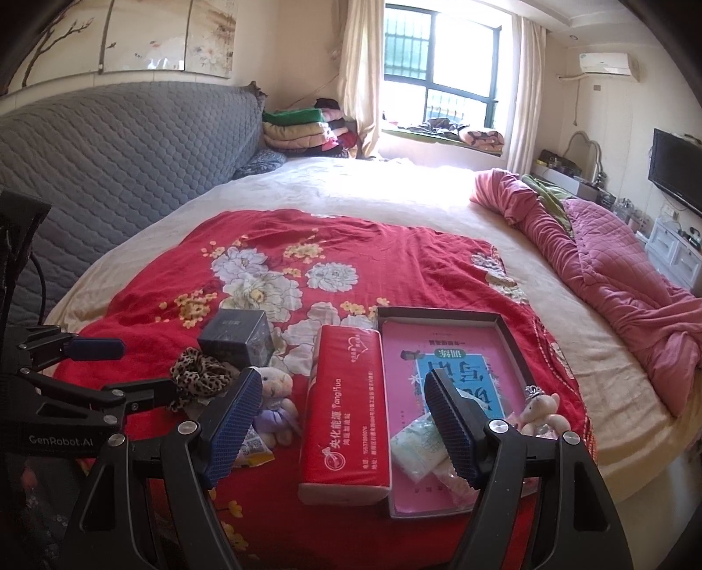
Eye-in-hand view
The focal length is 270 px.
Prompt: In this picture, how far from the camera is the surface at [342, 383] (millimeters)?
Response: 245 millimeters

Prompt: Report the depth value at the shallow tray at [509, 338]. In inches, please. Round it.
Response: 15 inches

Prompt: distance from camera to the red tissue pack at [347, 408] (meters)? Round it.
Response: 0.22 meters

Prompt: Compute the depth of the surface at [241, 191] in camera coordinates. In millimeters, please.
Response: 1001 millimeters

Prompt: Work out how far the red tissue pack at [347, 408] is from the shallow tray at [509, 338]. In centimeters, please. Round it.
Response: 31 centimeters

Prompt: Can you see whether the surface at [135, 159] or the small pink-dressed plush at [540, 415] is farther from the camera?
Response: The surface at [135, 159]

